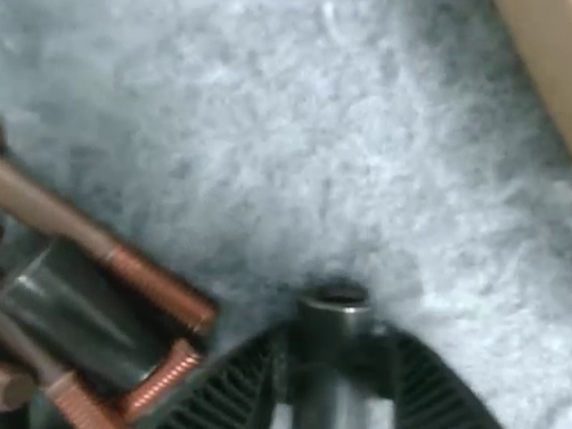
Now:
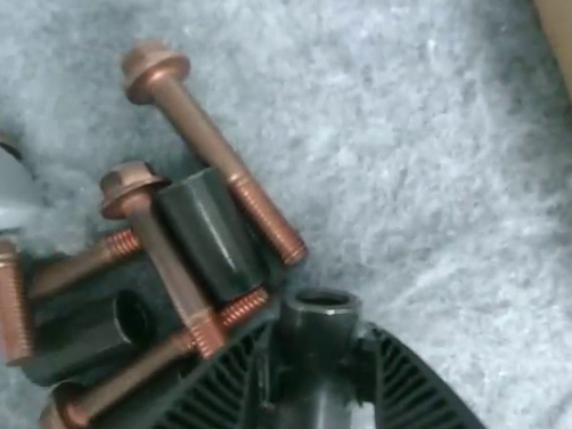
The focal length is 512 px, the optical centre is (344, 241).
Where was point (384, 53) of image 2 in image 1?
[270, 29]
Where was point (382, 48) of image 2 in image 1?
[266, 23]
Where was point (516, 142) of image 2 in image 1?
[458, 121]
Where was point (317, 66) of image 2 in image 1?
[187, 62]
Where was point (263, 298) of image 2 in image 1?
[190, 368]
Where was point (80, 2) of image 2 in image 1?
out of view
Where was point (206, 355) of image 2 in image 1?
out of view
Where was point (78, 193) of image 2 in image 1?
out of view
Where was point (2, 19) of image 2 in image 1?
out of view
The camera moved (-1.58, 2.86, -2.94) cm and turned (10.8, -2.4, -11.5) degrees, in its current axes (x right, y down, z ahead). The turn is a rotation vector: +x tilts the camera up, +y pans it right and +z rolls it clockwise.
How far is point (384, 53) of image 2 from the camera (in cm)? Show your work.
Match in image 1: (270, 29)
Lens distortion: small
With the camera's turn undone = (270, 29) rotated by (-10.8, 2.4, 11.5) degrees = (327, 127)
Disparity in y = 127 - 53 = 74 px
Pixels from centre = 127 - 241 = -114 px
Depth = (focal length × move down - pixels from centre × move ahead) / disparity = (512 × 2.86 - (-114) × (-2.94)) / 74 = (1464.32 - 335.16) / 74 = 1129.16 / 74 = 15.3 cm
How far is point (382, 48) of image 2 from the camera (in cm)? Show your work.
Match in image 1: (266, 23)
Lens distortion: small
With the camera's turn undone = (266, 23) rotated by (-10.8, 2.4, 11.5) degrees = (325, 122)
Disparity in y = 122 - 48 = 74 px
Pixels from centre = 122 - 241 = -119 px
Depth = (focal length × move down - pixels from centre × move ahead) / disparity = (512 × 2.86 - (-119) × (-2.94)) / 74 = (1464.32 - 349.86) / 74 = 1114.46 / 74 = 15.1 cm
